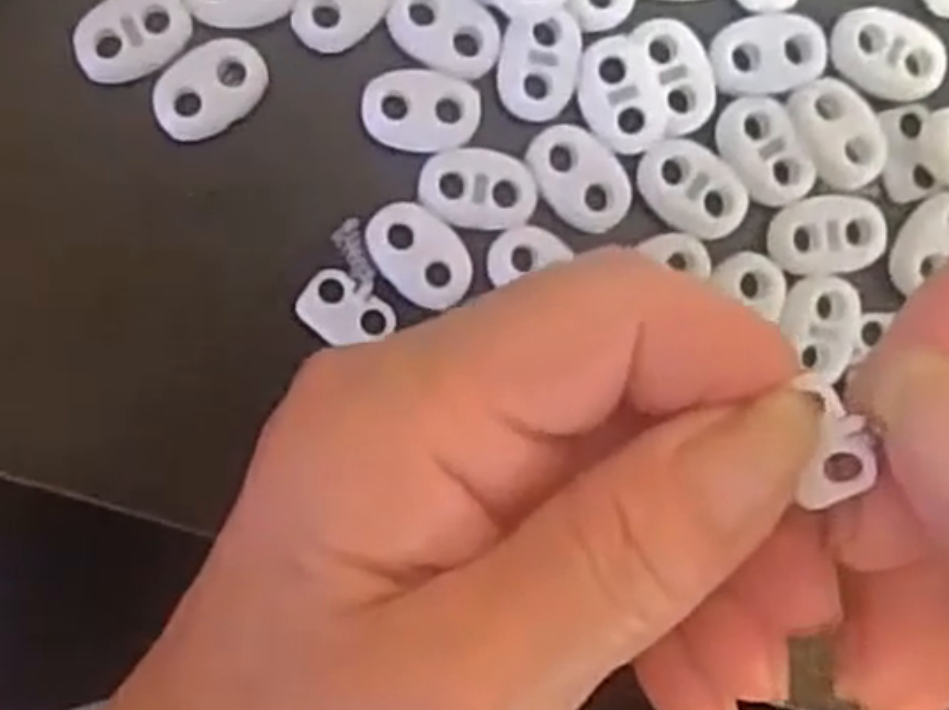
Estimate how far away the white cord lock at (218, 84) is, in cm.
23.3
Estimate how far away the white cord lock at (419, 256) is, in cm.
23.7
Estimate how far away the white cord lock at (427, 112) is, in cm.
23.7
